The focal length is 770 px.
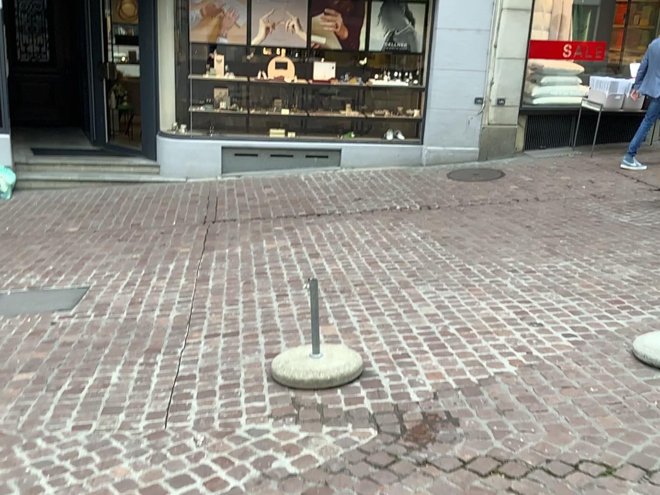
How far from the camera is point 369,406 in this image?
3.43 metres

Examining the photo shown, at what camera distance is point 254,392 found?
3.63m

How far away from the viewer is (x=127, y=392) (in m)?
3.71

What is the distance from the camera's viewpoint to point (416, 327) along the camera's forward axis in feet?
14.3

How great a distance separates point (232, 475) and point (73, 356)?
1714 mm

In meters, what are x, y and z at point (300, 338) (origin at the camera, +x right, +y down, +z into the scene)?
(-0.16, 0.50, 4.28)

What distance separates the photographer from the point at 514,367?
3787mm

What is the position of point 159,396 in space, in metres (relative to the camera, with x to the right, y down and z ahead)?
(-0.80, 0.70, 3.65)

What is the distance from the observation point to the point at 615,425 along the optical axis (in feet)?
10.4

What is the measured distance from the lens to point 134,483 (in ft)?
9.46

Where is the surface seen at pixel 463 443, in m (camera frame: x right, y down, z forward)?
(0.53, 0.78, 3.07)

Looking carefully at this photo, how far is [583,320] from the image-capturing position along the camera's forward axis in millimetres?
4400

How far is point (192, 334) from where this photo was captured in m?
4.46
